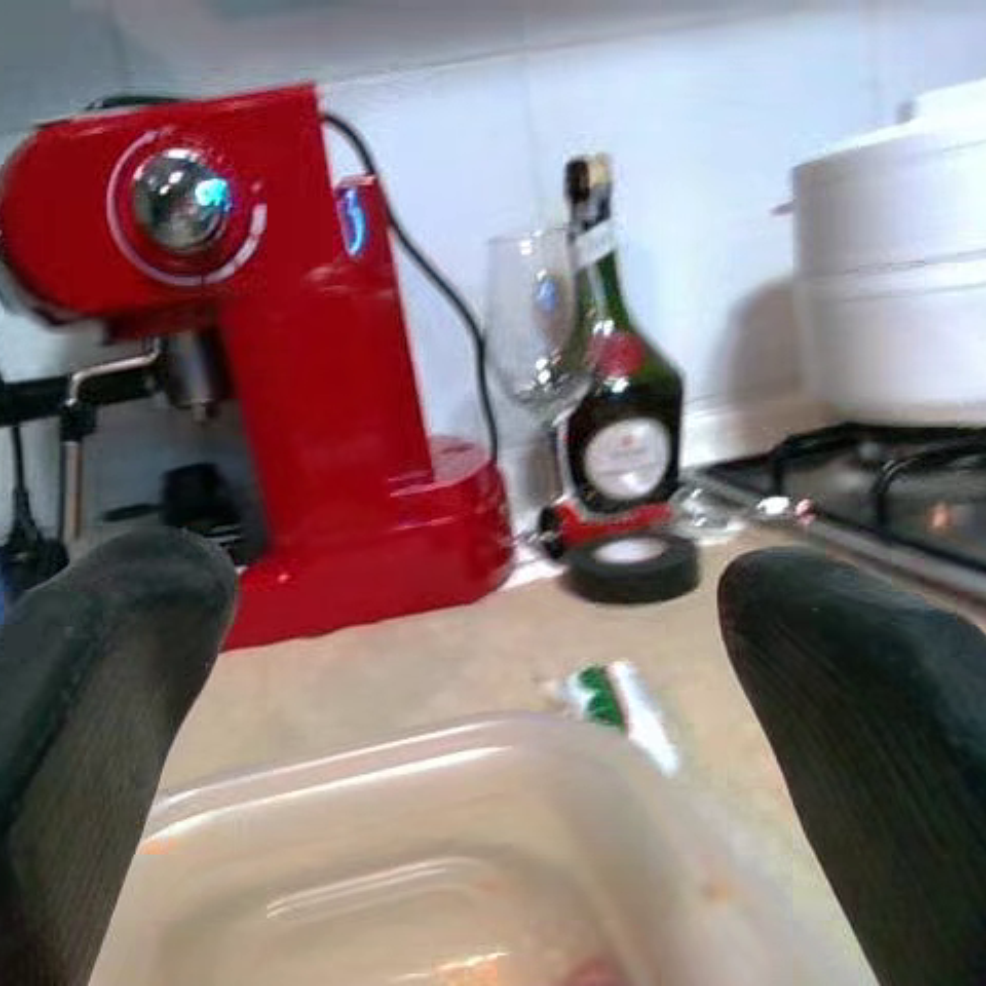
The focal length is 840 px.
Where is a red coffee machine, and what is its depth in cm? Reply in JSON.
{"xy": [190, 226], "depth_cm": 39.9}
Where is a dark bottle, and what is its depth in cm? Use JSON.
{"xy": [625, 430], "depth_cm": 54.1}
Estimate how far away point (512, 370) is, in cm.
52.3
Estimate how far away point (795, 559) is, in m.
0.091
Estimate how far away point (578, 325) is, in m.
0.547
